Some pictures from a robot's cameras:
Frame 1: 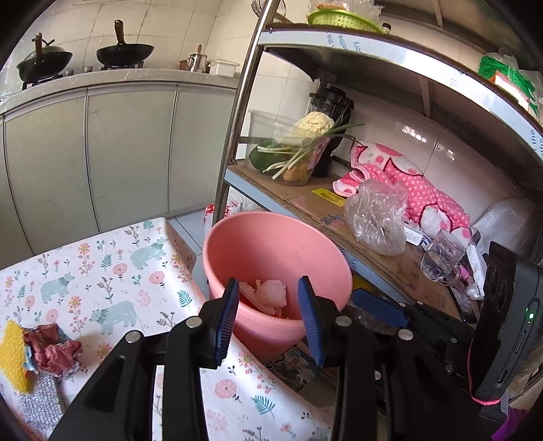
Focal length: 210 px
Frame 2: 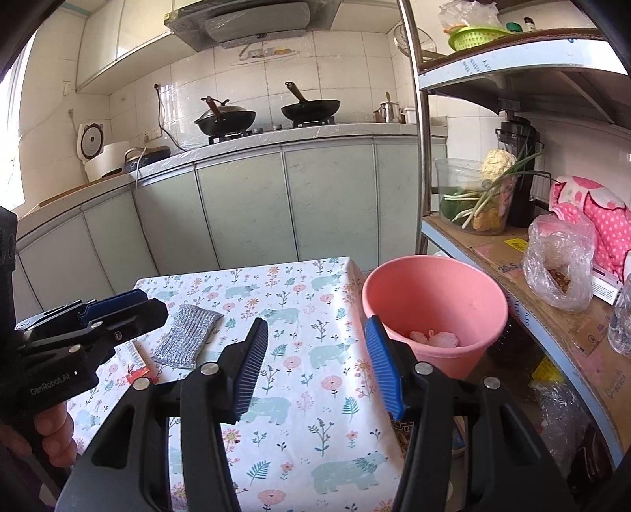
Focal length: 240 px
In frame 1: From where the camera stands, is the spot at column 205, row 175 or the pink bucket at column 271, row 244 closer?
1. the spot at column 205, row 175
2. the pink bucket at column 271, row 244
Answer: 2. the pink bucket at column 271, row 244
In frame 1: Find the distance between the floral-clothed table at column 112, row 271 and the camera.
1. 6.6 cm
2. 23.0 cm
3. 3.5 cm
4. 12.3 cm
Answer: 2. 23.0 cm
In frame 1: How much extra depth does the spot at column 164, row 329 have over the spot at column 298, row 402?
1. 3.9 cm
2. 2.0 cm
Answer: 1. 3.9 cm
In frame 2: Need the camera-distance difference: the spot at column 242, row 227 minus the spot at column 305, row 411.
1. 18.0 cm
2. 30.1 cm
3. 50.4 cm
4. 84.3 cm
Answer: 4. 84.3 cm
